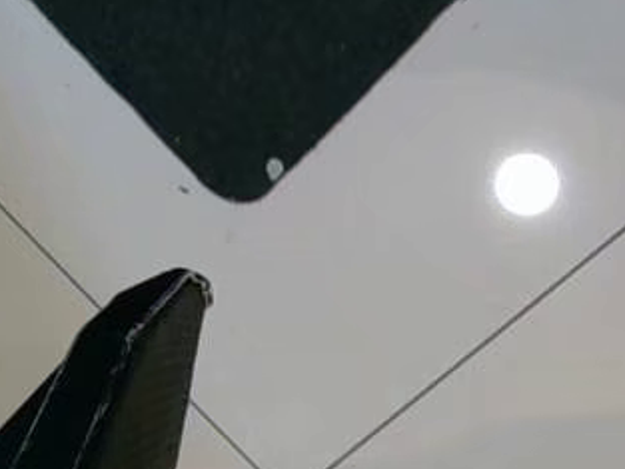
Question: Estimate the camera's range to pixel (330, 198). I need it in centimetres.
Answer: The camera is 69 centimetres from pixel (330, 198).

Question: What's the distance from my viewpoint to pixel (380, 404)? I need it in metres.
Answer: Maybe 0.75 metres.

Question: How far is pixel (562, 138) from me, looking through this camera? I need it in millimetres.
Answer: The depth is 620 millimetres.

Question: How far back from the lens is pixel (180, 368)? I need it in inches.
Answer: Approximately 4 inches.

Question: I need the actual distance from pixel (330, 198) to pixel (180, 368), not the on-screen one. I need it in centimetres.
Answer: Approximately 58 centimetres.

